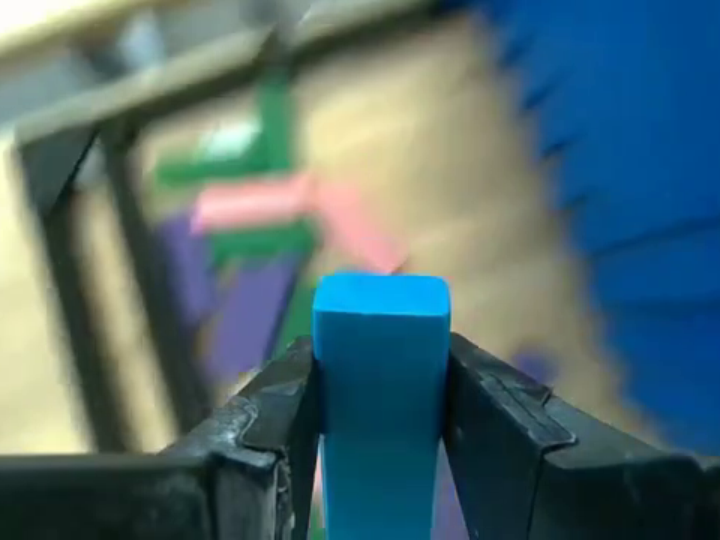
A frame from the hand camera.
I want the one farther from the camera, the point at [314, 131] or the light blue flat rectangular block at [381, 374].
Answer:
The point at [314, 131].
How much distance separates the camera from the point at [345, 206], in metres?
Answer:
0.332 metres.
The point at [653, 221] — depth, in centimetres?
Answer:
21.3 centimetres.
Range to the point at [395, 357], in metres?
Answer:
0.089 metres.
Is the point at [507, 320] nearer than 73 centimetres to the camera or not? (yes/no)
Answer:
Yes.
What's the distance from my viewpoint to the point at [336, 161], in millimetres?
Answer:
342 millimetres.
